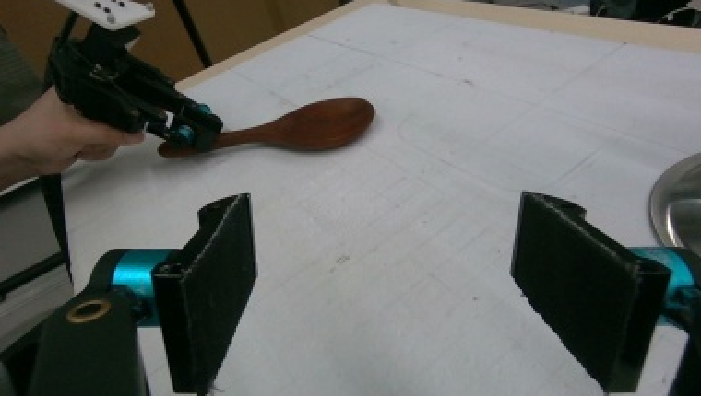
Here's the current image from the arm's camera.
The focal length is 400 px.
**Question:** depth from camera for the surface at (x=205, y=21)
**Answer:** 183.2 centimetres

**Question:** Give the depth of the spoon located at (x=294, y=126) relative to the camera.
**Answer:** 37.6 centimetres

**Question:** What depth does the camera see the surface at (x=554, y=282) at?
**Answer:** 8.9 centimetres

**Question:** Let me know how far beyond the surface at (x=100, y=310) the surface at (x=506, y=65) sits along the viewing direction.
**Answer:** 33.4 centimetres

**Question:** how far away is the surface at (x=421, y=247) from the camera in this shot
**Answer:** 24.8 centimetres

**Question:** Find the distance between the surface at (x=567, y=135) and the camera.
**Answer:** 29.7 centimetres

